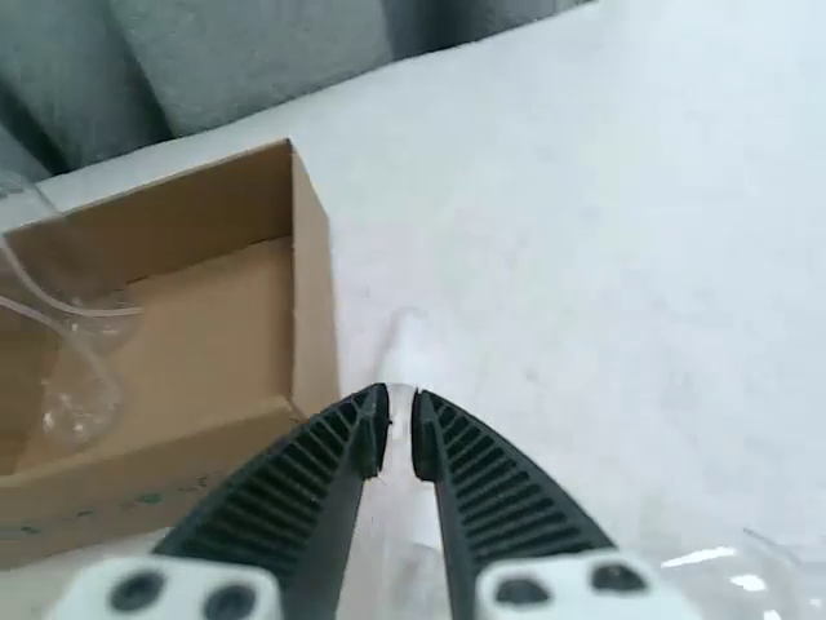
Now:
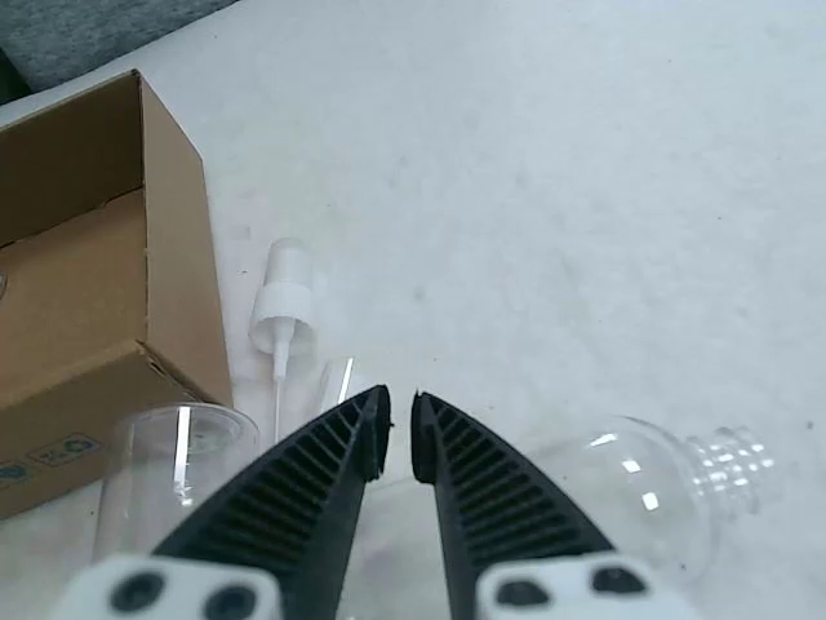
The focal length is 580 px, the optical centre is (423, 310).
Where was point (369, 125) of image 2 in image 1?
[487, 204]
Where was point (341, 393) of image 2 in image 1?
hidden
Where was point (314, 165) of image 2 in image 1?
[432, 237]
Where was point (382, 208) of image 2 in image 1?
[496, 286]
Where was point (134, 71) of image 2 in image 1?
[288, 140]
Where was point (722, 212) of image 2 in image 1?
out of view
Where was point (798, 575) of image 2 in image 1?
out of view
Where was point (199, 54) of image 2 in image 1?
[331, 120]
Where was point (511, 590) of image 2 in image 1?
on the gripper
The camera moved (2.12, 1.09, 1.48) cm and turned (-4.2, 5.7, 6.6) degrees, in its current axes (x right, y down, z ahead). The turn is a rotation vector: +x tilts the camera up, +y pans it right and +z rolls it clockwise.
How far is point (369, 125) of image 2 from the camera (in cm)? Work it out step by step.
Match in image 1: (487, 204)
Lens distortion: small
With the camera's turn undone = (487, 204) rotated by (4.2, -5.7, -6.6) degrees = (415, 157)
Disparity in x = 415 − 369 = 46 px
Pixels from centre = 415 − 423 = -8 px
Depth = (focal length × move right − pixels from centre × move ahead) / disparity = (580 × 2.12 − (-8) × 1.48) / 46 = (1229.6 − (-11.84)) / 46 = 1241.44 / 46 = 27.0 cm
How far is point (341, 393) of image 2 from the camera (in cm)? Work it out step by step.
Match in image 1: hidden, so can't triangulate
Depth ≈ 19.7 cm
